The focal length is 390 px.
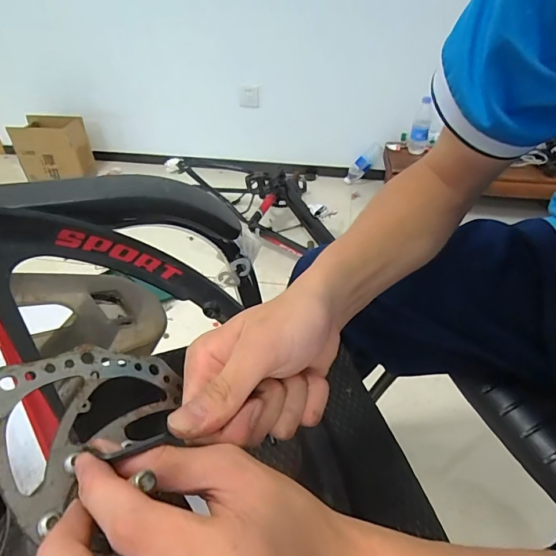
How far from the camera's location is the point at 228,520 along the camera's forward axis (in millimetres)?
141

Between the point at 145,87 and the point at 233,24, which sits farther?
the point at 145,87

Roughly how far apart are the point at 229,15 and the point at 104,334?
1350 millimetres

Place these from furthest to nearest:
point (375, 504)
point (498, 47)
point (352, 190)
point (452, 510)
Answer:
point (352, 190), point (452, 510), point (375, 504), point (498, 47)

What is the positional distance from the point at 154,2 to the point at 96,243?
46.96 inches

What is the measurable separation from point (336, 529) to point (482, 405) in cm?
38.1

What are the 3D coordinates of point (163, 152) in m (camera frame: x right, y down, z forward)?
(-0.587, -0.641, 2.016)

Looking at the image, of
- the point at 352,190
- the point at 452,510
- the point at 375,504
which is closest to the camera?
the point at 375,504

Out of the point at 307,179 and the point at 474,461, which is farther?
the point at 307,179

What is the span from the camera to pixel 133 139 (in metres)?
1.930

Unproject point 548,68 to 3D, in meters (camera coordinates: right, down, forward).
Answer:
(0.174, -0.134, 0.252)

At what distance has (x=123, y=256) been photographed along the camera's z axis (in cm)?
32.6

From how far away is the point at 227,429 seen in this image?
0.638 feet

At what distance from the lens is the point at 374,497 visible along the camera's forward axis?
0.334 meters

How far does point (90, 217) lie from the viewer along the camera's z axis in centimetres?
33.6

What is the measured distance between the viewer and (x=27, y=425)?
214 mm

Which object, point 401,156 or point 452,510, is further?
point 401,156

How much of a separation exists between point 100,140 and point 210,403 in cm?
200.7

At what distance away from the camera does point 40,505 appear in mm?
161

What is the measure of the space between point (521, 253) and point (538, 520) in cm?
51.4

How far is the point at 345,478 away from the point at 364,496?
0.068 ft

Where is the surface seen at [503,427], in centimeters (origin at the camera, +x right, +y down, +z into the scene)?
(26.3, 17.4, 45.9)

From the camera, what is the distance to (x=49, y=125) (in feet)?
5.351
